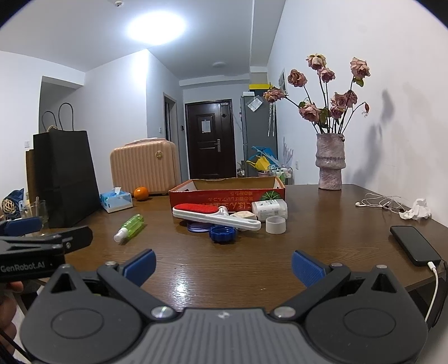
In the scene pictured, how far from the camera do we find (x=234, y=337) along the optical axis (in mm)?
45

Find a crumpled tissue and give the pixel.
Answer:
(419, 211)

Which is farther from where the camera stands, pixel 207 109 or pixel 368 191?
pixel 207 109

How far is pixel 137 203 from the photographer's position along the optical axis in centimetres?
77.1

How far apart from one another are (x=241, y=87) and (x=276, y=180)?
15.289ft

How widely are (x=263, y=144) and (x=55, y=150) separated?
3.084 m

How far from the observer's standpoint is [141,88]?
8.756ft

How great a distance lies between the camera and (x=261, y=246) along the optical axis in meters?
0.379

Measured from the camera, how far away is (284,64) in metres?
2.035

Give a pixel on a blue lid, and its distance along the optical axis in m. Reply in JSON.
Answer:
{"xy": [223, 233], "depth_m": 0.414}

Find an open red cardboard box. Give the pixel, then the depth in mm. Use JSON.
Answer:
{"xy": [224, 195], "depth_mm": 561}

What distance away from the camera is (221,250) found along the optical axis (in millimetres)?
379

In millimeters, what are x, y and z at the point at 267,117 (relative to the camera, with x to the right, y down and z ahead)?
(679, -1361, 3111)

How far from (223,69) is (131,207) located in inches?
168.76

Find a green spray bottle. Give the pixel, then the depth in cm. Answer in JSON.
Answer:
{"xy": [129, 226], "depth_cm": 45.0}

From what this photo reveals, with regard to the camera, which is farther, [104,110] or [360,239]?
[104,110]

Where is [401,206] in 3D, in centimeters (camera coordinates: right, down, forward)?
(57.8, 1.4, 50.0)

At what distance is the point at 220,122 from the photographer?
479.8cm

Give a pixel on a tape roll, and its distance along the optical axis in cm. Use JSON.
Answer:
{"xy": [276, 224], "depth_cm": 42.5}

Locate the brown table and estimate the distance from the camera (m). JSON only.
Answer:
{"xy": [322, 246], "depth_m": 0.355}

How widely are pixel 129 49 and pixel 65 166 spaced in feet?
10.203

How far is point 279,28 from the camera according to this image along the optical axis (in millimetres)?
1845

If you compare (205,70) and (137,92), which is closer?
(137,92)
